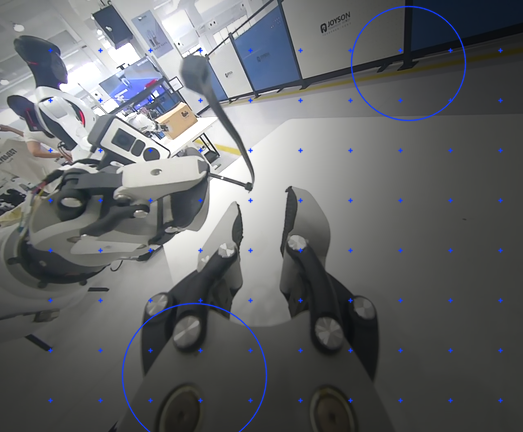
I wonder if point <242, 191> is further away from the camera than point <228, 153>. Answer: no
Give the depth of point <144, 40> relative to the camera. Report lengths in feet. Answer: From the lens, point <144, 40> is about 11.6 feet away.
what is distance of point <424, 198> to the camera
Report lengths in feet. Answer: The z-distance from the camera to point <424, 198> is 0.8 feet.
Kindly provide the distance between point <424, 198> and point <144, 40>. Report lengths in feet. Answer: A straight line from point <424, 198> to point <144, 40> would be 17.4 feet long.
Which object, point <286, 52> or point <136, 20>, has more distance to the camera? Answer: Looking at point <286, 52> and point <136, 20>, the one further back is point <136, 20>.
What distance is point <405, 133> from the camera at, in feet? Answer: From the viewpoint of this photo, point <405, 133> is 1.2 feet away.
